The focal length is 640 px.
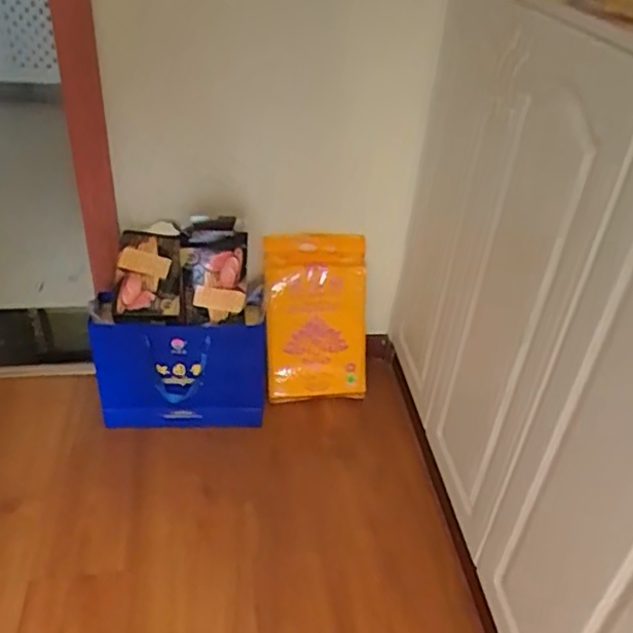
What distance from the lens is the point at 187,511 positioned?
4.248 feet

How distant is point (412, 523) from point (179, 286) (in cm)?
66.4

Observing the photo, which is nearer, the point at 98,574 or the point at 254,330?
the point at 98,574

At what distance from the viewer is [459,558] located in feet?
3.909

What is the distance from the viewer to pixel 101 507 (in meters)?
1.303

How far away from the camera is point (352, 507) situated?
52.31 inches

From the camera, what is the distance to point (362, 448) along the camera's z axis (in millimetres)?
1419

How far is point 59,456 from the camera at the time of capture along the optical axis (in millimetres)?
1399

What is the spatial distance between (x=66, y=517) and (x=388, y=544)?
25.43 inches

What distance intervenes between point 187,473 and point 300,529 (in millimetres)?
271

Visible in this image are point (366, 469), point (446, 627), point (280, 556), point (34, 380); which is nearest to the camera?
point (446, 627)

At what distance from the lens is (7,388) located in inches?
59.82

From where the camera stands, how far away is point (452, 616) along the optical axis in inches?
44.45

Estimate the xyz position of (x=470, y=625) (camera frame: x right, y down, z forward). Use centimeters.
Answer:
(26.7, 53.6, 110.7)

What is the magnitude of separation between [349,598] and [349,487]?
9.31 inches

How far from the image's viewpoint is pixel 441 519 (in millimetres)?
1251

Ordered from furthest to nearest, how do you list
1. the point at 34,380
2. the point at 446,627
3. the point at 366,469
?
1. the point at 34,380
2. the point at 366,469
3. the point at 446,627

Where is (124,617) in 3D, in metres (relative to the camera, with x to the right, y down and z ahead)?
(-0.338, 0.530, 1.123)

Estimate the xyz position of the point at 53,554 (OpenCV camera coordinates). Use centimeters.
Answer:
(-49.2, 44.5, 119.4)

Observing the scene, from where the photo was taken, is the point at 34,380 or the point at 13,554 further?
the point at 34,380

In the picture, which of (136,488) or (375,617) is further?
(136,488)

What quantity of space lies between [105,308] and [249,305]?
294 millimetres

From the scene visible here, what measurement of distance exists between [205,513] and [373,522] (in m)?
0.343
